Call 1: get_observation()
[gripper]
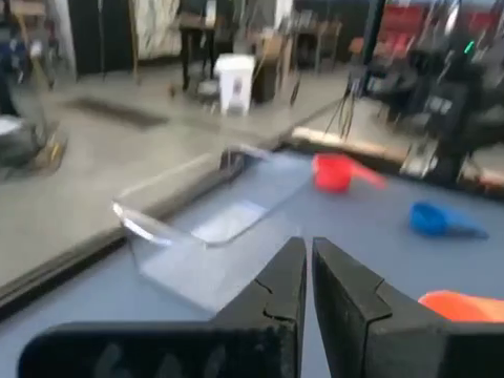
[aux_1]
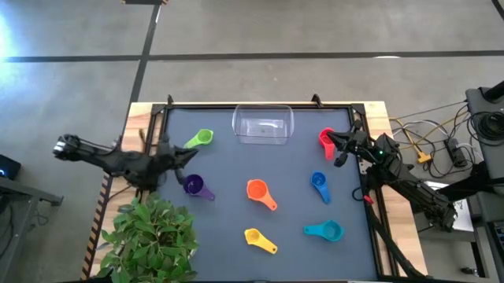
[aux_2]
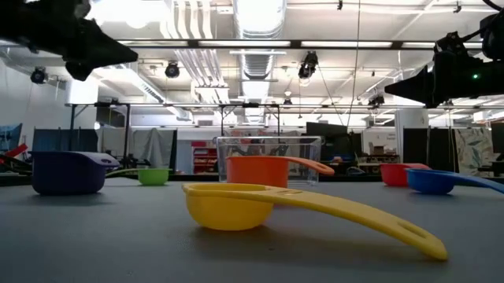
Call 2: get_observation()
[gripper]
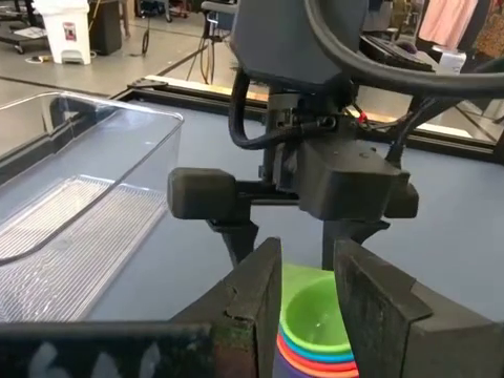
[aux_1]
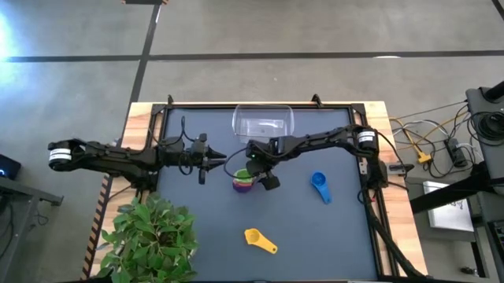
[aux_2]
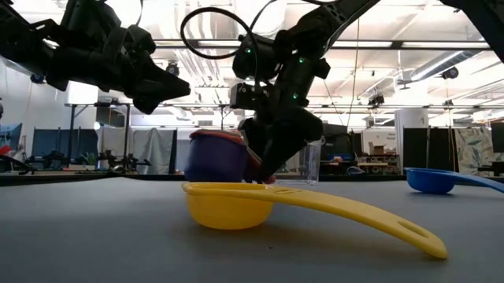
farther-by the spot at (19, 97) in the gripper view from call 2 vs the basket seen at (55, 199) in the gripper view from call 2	2.59 m.
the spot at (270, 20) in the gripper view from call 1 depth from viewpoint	5.15 m.
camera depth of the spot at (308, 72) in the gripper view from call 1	5.80 m.
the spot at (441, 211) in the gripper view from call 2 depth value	0.47 m.
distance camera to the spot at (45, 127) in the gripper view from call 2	0.41 m.
